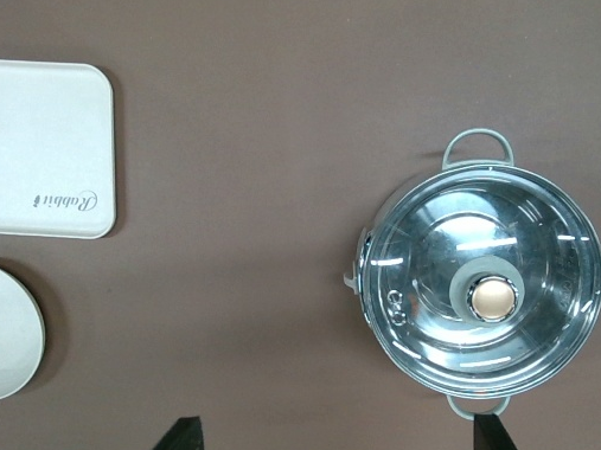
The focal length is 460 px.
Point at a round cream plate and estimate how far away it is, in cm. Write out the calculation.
Position in the image: (6, 333)
Endpoints: (16, 280), (16, 392)
Size in the image = 392 - 280 = 112 px
Real size ≈ 15.8 cm
Depth = focal length · real size / size in the image = 460 · 15.8 / 112 = 64.9 cm
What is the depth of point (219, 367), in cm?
62.9
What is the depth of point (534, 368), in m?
0.491
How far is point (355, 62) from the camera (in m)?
0.560
